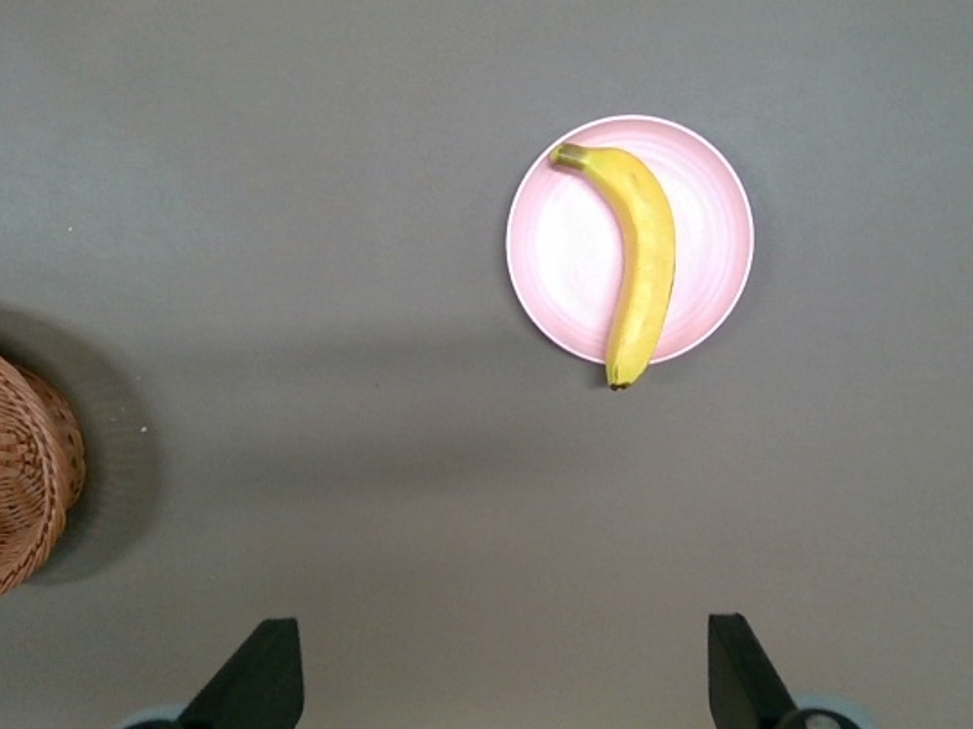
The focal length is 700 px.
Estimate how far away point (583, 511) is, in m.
0.62
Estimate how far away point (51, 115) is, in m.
0.57
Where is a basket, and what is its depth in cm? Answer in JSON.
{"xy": [27, 434], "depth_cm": 59.7}
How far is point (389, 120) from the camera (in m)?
0.56
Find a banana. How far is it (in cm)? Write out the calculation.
Pixel: (615, 174)
Edge pixels: (600, 146), (654, 349)
Size in pixels = sqrt((654 - 600)^2 + (349 - 146)^2) = 210 px
Actual size: about 16.1 cm
Distance = focal length * actual size / size in pixels = 700 * 16.1 / 210 = 53.7 cm
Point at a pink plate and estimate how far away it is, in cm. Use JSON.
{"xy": [565, 242], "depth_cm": 57.0}
